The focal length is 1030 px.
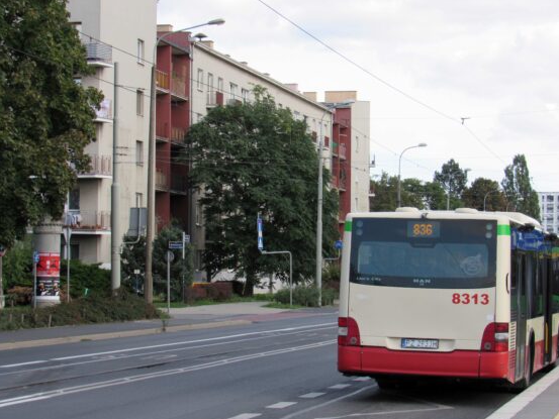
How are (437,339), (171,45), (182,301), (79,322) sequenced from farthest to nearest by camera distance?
(171,45)
(182,301)
(79,322)
(437,339)

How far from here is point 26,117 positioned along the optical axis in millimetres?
27167

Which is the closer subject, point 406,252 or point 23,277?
point 406,252

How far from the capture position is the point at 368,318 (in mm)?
12978

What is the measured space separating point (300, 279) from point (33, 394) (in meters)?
49.1

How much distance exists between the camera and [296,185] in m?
60.6

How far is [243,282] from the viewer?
2607 inches

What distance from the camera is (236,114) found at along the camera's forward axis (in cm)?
6189

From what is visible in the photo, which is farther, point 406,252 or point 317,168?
point 317,168

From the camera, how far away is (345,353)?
42.6 feet

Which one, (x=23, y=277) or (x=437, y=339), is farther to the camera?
(x=23, y=277)

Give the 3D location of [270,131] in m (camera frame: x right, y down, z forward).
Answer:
(-0.55, -4.69, 62.06)

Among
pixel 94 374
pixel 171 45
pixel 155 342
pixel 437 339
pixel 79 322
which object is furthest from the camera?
pixel 171 45

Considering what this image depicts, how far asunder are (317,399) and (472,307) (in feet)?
8.07

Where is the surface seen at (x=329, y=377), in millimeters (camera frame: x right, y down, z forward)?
(804, 2725, 16715)

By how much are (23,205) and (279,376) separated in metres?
13.5

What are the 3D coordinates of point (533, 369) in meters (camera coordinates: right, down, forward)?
(3.70, 2.33, 14.99)

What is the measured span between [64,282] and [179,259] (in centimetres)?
557

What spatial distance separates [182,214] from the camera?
211 ft

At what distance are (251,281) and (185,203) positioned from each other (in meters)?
6.64

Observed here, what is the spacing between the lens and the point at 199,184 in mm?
61812

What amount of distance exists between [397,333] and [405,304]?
380mm

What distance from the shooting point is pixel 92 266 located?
51030 mm
